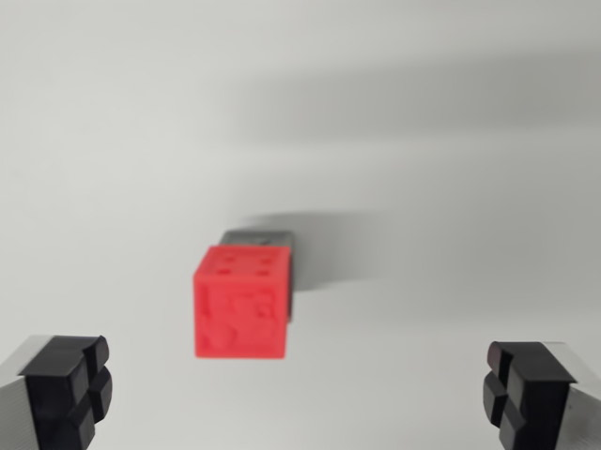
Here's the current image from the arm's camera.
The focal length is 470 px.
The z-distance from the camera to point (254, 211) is 37.2cm.
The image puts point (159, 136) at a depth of 35.8cm.
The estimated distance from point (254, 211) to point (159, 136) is 9.1cm.
